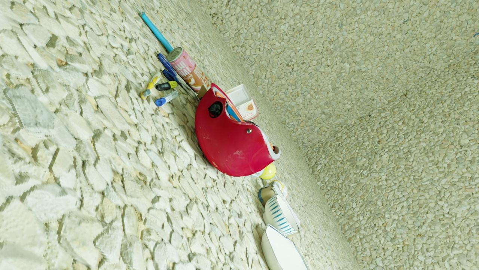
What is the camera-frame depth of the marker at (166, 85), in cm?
82.1
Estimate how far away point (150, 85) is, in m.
0.732
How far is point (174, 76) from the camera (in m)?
0.935
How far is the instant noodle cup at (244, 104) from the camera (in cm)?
125.5
